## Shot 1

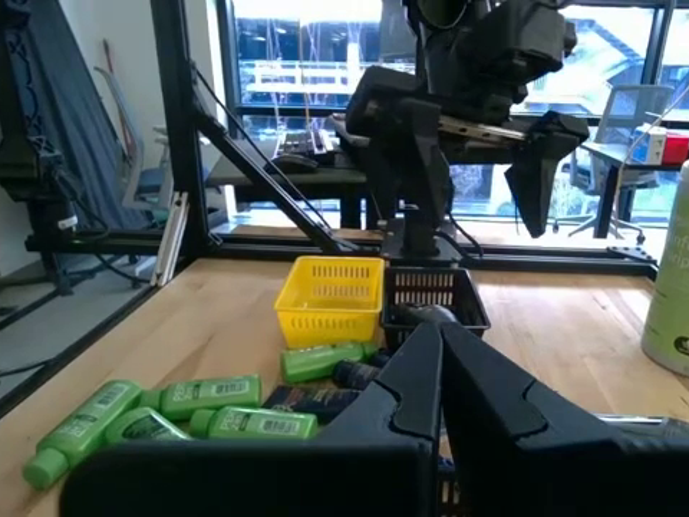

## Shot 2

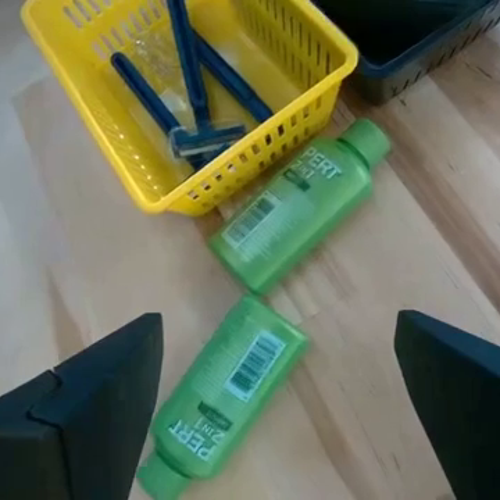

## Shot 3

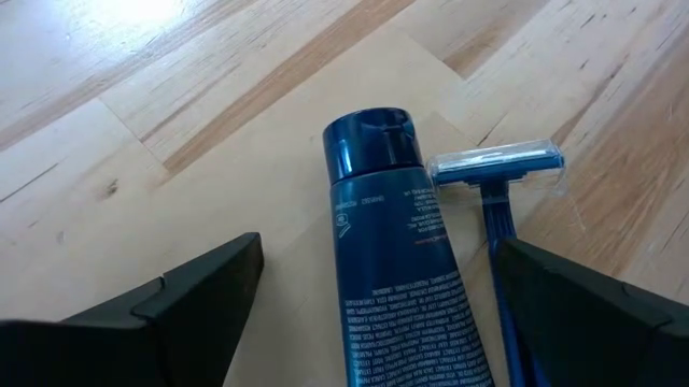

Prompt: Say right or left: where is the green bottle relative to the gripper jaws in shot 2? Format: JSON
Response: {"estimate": "right"}

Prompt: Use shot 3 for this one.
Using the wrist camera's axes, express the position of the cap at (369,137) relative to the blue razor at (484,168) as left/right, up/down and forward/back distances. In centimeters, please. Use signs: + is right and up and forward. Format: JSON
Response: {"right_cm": -3.7, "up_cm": 0.6, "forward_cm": -1.8}

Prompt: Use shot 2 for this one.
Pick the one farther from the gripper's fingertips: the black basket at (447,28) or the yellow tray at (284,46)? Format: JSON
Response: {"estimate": "yellow tray"}

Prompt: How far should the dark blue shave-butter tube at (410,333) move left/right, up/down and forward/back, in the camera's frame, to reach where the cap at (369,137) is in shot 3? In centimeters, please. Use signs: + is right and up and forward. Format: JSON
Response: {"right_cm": -1.0, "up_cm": 4.9, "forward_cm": 0.6}

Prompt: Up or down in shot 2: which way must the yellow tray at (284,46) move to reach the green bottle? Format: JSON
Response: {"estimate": "down"}

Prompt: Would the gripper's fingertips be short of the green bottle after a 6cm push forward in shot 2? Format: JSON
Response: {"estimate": true}

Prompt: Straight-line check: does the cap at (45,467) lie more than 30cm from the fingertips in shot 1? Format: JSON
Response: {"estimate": true}

